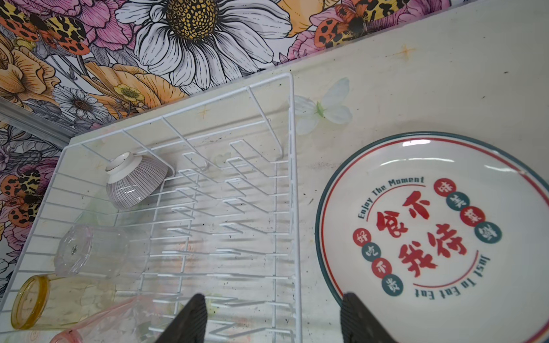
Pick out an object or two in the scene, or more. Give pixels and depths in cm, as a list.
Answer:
- ribbed bowl (134,181): 37.5 cm

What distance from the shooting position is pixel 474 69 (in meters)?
0.290

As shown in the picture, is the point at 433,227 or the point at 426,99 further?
the point at 426,99

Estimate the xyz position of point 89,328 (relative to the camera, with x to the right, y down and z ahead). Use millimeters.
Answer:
(-211, 167, 244)

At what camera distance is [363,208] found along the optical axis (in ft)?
0.813

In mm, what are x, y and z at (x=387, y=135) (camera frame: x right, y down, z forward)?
(152, -45, 302)

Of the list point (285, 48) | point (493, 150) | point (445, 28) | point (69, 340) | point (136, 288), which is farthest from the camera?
point (285, 48)

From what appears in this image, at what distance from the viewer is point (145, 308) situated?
0.348 m

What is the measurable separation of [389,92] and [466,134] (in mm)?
107

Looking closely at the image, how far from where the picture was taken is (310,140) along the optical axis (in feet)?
1.134

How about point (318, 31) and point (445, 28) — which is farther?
point (318, 31)

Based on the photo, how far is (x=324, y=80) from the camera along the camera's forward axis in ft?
1.244

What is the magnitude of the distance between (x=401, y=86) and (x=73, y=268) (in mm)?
504

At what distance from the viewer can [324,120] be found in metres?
0.349

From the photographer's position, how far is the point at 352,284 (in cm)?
21.9

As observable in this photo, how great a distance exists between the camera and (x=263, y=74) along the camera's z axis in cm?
44.8

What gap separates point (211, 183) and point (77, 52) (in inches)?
15.16

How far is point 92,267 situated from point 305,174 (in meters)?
0.317
